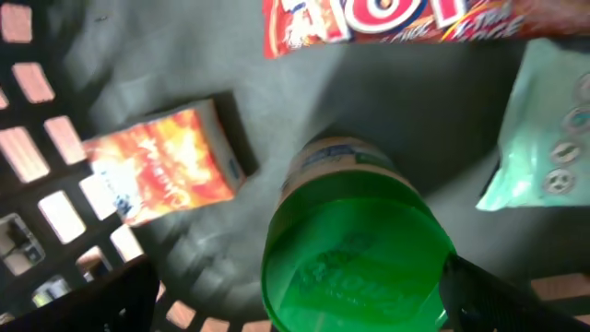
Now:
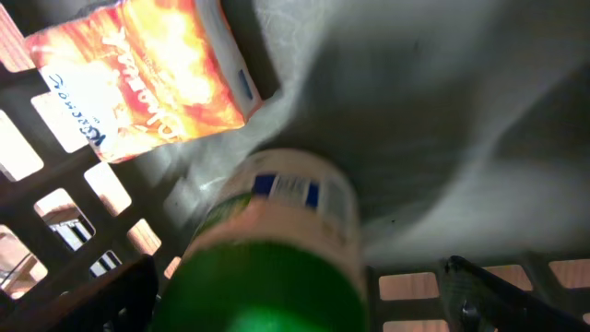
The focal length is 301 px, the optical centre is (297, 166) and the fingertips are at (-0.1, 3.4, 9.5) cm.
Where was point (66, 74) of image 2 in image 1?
[110, 166]
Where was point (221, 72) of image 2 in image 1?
[218, 163]
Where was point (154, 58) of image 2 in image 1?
[172, 156]
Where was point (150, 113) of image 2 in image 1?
[166, 190]
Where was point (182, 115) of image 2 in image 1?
[189, 192]
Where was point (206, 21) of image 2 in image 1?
[208, 133]
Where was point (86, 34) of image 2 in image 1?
[126, 140]
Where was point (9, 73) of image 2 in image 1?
[67, 165]
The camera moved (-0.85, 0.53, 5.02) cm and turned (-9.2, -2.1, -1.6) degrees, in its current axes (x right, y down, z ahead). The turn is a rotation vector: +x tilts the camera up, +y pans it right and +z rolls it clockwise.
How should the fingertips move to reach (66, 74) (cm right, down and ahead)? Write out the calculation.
Same point in image 1: (110, 166)
Lens distortion: small
Without the rotation = (110, 166) rotated by (9.2, 2.1, 1.6) degrees = (123, 113)
Shift in x = 123 − 66 = 57 px
Pixels from centre = 123 − 297 = -174 px
Depth = (focal length × move right − pixels from centre × move ahead) ÷ shift = (301 × (-0.85) − (-174) × 5.02) ÷ 57 = (-255.85 − (-873.48)) ÷ 57 = 617.63 ÷ 57 = 10.8 cm
Right of the camera = (x − centre x) × depth ÷ focal length = (66 − 297) × 10.8 ÷ 301 = -8.3 cm
Down from the camera = (y − centre y) × depth ÷ focal length = (74 − 166) × 10.8 ÷ 301 = -3.3 cm
From the fingertips = (right, down, depth) − fingertips = (-8.3, -3.3, 10.8) − (-0.1, 3.4, 9.5) = (-8.2, -6.7, 1.3) cm
Is that point where the fingertips would close? no
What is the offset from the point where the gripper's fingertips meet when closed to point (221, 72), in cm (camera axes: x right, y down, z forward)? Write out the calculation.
Same point in image 1: (218, 163)
Lens distortion: small
Without the rotation = (218, 163) rotated by (9.2, 2.1, 1.6) degrees = (229, 112)
Shift in y = 112 − 72 = 40 px
Pixels from centre = 112 − 166 = -54 px
Depth = (focal length × move down − pixels from centre × move ahead) ÷ shift = (301 × 0.53 − (-54) × 5.02) ÷ 40 = (159.53 − (-271.08)) ÷ 40 = 430.61 ÷ 40 = 10.8 cm
Right of the camera = (x − centre x) × depth ÷ focal length = (221 − 297) × 10.8 ÷ 301 = -2.7 cm
Down from the camera = (y − centre y) × depth ÷ focal length = (72 − 166) × 10.8 ÷ 301 = -3.4 cm
From the fingertips = (right, down, depth) − fingertips = (-2.7, -3.4, 10.8) − (-0.1, 3.4, 9.5) = (-2.6, -6.8, 1.3) cm
Is that point where the fingertips would close? no
